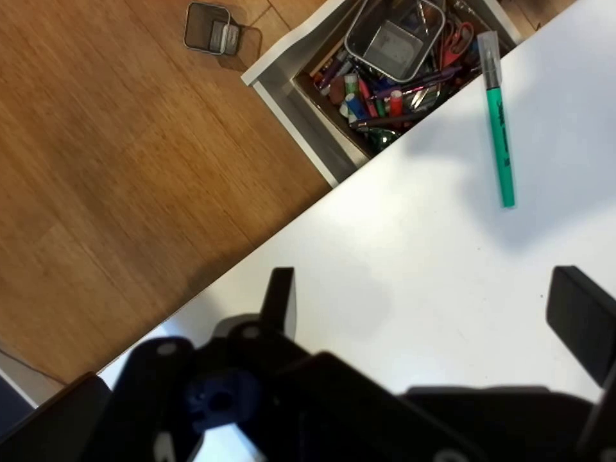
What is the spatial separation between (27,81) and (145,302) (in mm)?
650

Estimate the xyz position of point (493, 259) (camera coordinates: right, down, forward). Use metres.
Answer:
(0.156, 0.024, 0.388)

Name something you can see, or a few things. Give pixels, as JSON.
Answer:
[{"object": "small mesh cup", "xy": [206, 27]}]

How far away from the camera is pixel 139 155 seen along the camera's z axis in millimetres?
1238

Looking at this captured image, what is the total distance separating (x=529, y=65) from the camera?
35.2 centimetres

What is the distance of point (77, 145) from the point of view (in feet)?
4.165

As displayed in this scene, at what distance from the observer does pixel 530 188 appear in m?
0.370

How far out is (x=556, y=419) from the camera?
0.281ft

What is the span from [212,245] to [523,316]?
96.5 centimetres

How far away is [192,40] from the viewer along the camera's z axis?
1.051 metres

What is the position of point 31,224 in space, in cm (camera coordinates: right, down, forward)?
(-76.8, -1.7, 135.9)

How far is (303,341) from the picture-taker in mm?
449

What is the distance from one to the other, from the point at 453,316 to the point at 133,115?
105.4 cm

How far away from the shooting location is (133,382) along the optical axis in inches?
3.87

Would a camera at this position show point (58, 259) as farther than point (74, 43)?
Yes

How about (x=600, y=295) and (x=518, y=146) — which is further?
(x=518, y=146)

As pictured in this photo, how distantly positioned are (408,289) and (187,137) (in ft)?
3.027

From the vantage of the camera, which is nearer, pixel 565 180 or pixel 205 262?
pixel 565 180
